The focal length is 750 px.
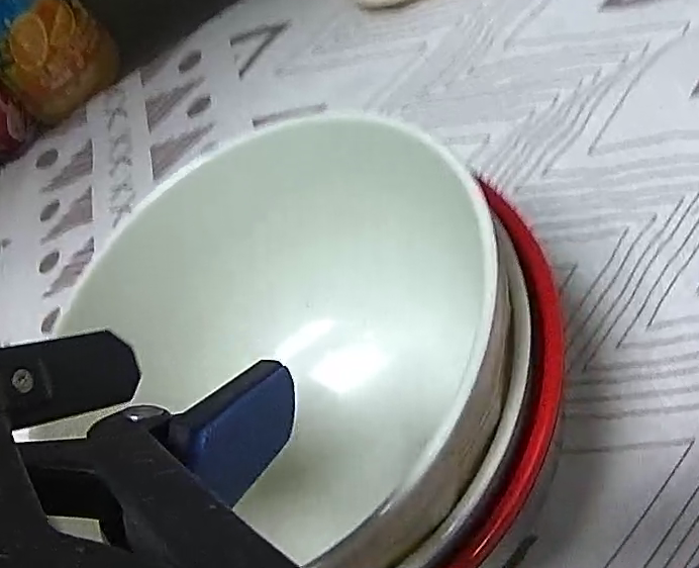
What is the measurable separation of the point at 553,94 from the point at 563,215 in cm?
6.7

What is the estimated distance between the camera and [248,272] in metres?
0.236

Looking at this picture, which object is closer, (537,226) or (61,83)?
(537,226)

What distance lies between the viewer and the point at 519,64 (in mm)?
340

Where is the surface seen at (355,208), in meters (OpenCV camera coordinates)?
(0.002, -0.021, 0.215)

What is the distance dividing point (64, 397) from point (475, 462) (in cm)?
8.8

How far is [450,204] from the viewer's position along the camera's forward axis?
0.184 metres

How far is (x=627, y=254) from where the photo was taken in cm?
26.8

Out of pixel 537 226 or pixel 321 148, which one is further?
pixel 537 226

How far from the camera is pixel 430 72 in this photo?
1.197 feet

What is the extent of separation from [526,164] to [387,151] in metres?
0.130

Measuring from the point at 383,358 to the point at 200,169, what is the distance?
0.256ft

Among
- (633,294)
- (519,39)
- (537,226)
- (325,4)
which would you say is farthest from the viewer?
(325,4)

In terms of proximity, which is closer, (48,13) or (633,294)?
(633,294)

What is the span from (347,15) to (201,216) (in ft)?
0.774

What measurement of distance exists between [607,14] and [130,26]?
34.0 centimetres

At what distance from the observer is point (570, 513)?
234 millimetres

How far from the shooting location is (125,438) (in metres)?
0.094

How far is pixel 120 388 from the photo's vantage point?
169mm

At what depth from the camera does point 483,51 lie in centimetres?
35.5

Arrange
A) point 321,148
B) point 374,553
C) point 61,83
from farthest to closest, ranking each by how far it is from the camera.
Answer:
point 61,83
point 321,148
point 374,553

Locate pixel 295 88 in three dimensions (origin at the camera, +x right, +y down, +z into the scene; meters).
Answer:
(-0.031, -0.106, 0.404)

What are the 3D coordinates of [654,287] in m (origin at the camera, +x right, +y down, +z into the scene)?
(0.109, 0.003, 0.257)
